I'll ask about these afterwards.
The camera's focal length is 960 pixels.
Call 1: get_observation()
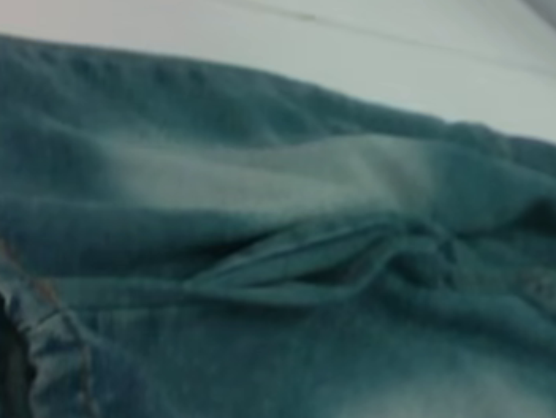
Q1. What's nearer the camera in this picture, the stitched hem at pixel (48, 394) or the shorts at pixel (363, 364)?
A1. the stitched hem

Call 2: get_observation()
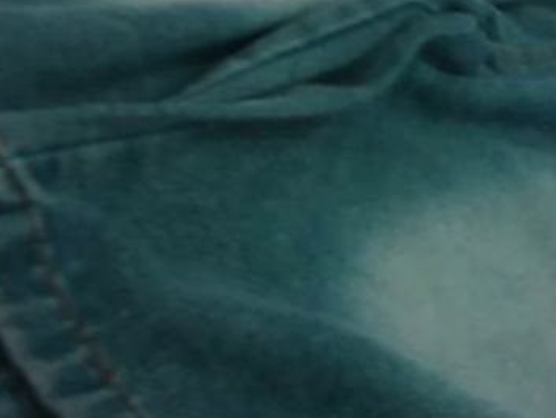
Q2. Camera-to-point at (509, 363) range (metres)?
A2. 0.275 metres

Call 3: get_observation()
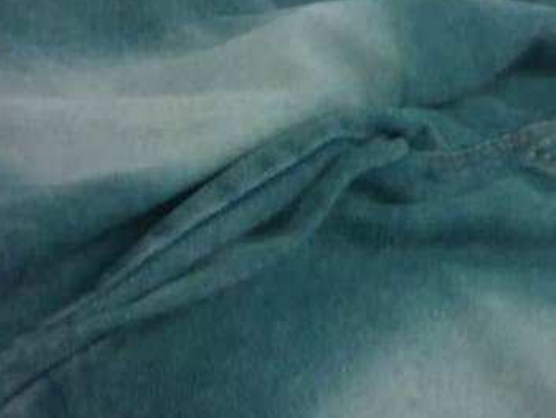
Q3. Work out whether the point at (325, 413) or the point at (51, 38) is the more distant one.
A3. the point at (51, 38)

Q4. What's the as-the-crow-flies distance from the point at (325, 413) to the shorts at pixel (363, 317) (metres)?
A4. 0.043 metres

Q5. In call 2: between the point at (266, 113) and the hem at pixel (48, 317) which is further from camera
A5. the point at (266, 113)

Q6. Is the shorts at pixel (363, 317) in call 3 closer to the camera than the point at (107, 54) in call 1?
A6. yes

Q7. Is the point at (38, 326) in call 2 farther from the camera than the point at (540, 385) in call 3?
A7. no

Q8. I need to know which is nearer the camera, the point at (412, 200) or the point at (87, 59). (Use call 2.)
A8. the point at (87, 59)

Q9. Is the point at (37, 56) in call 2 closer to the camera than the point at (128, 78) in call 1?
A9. yes

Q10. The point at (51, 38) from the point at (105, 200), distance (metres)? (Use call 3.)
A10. 0.101 metres

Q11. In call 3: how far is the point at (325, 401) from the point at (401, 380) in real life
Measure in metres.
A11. 0.029 metres

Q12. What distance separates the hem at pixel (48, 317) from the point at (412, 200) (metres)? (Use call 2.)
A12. 0.135 metres

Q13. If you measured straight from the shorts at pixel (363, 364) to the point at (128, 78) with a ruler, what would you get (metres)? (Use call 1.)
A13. 0.180 metres

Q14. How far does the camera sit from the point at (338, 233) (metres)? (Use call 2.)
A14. 0.280 metres

